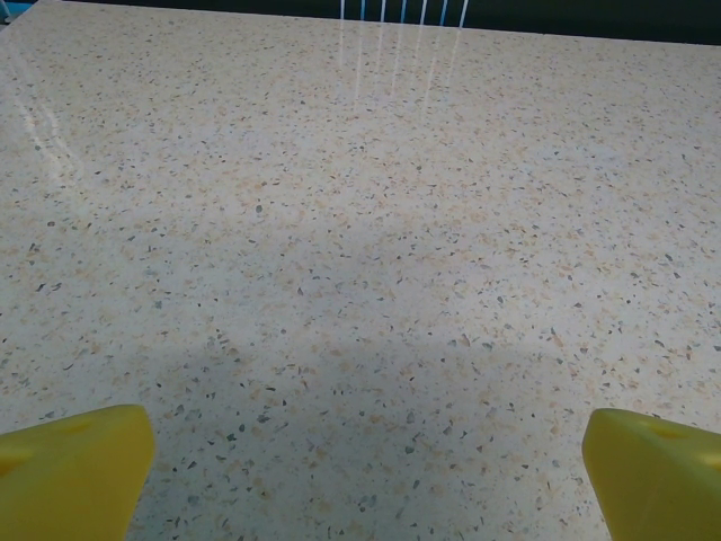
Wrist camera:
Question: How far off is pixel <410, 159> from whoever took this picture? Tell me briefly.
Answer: I'd estimate 0.260 m.

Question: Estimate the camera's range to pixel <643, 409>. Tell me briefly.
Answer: Depth: 0.170 m.

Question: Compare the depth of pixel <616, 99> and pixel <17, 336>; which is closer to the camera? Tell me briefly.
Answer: Should be pixel <17, 336>.

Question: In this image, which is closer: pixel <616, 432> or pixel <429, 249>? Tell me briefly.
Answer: That's pixel <616, 432>.

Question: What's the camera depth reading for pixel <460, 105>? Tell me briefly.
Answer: About 0.303 m from the camera.

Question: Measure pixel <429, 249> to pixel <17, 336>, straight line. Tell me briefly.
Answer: They're about 0.179 m apart.

